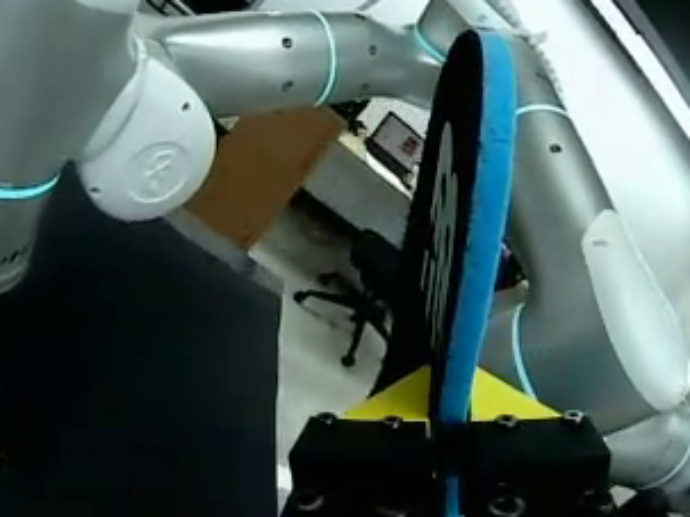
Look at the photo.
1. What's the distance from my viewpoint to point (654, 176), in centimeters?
Around 341.6 centimeters.
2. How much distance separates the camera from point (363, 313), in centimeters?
Close to 269.6 centimeters.
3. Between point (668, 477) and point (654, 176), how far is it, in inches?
approx 153.1 inches
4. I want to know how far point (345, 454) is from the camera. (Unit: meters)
0.082 meters, roughly.
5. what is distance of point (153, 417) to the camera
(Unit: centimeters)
I'd estimate 60.5 centimeters.
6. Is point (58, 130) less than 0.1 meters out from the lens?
nope
